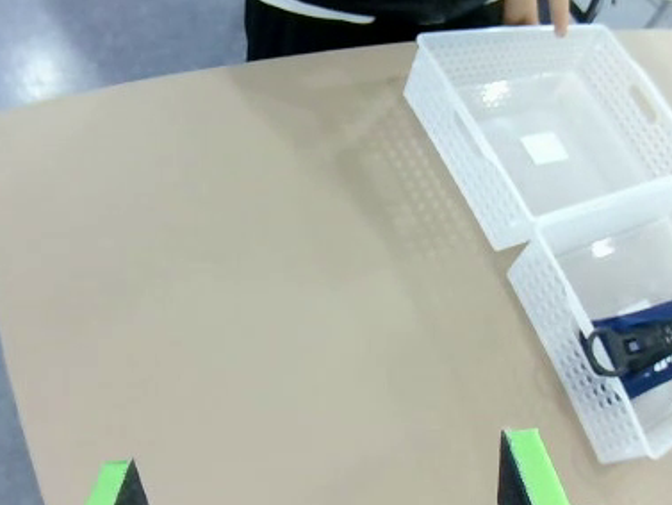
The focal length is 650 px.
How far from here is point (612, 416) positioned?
0.486m

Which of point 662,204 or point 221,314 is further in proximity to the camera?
point 662,204

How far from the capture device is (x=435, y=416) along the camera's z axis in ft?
1.628

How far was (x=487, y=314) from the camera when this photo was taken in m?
0.555

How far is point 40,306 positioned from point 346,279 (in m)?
0.245

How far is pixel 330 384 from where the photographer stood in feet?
1.589

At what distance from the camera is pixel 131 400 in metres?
0.435

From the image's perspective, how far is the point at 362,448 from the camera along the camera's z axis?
467 mm

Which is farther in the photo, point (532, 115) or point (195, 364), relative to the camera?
point (532, 115)

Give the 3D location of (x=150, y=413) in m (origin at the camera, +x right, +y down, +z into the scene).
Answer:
(-0.130, 0.113, 0.435)

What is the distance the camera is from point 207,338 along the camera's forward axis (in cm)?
47.4

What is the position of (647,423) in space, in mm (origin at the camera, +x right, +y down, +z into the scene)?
(295, 155, 544)

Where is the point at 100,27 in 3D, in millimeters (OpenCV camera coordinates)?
(-695, -685, 1781)

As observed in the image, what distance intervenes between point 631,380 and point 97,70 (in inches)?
63.83

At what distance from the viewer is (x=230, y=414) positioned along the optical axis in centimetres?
45.1

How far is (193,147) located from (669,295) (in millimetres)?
506

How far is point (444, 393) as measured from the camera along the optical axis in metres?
0.507

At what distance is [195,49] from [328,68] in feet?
4.353

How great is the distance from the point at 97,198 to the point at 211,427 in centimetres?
20.8

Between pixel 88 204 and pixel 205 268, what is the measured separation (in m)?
0.111

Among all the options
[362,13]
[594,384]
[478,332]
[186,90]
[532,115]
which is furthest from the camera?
[362,13]

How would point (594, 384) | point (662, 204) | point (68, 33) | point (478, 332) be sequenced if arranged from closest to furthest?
point (594, 384), point (478, 332), point (662, 204), point (68, 33)

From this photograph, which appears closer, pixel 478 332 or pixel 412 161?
pixel 478 332
